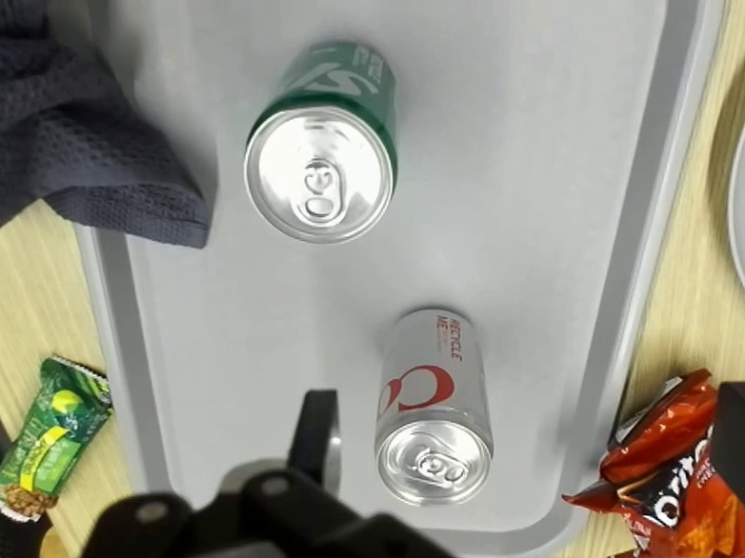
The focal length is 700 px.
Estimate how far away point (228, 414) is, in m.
0.447
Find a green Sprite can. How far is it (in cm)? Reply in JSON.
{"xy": [323, 142], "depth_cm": 24.4}
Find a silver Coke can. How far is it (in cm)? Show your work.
Location: (437, 410)
Edges: (378, 406), (487, 406)
Span in the image = 487 - 378 = 109 px
True span ≈ 5.2 cm
Distance from the camera = focal length × true span / span in the image = 700 × 5.2 / 109 = 33.4 cm
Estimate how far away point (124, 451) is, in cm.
44.8
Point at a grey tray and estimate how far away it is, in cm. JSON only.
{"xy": [236, 314], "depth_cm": 40.6}
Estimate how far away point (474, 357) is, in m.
0.367
